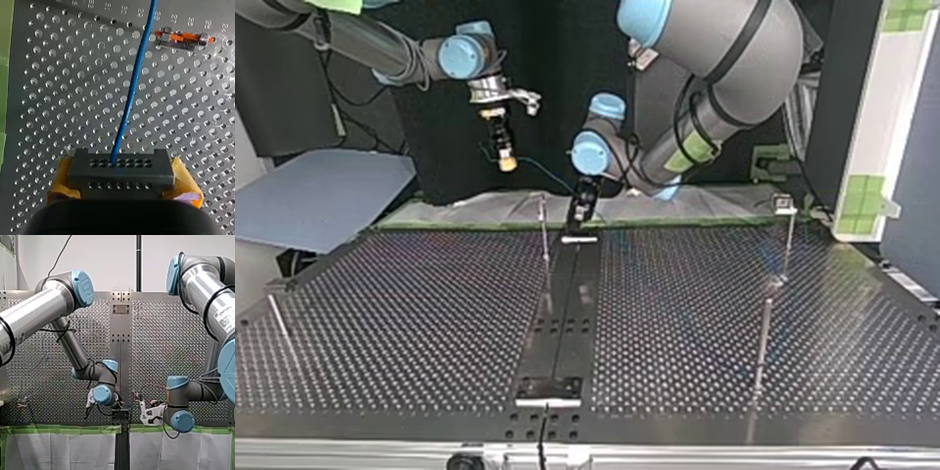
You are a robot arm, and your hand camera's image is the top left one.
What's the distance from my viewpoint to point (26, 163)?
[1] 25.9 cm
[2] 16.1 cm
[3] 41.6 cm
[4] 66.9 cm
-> 3
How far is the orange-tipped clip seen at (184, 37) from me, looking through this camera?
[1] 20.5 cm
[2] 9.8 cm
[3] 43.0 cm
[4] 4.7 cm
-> 1
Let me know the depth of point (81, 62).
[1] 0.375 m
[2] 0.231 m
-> 1
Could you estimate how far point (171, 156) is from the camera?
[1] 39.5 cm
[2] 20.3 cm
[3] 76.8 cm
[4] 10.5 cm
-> 1
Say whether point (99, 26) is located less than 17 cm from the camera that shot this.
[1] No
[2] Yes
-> 1
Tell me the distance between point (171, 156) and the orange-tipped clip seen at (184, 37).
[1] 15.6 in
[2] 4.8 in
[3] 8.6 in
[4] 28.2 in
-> 3
